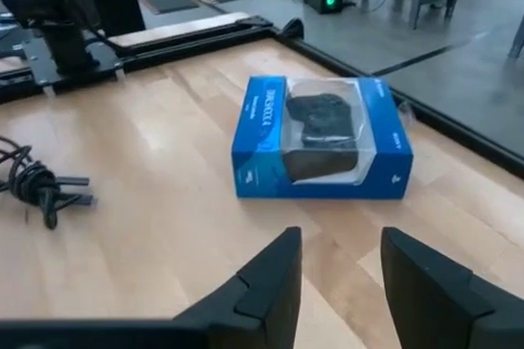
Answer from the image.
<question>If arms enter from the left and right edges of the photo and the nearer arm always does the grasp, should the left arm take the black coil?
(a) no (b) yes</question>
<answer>(b)</answer>
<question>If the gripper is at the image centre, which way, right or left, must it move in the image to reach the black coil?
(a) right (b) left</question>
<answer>(b)</answer>
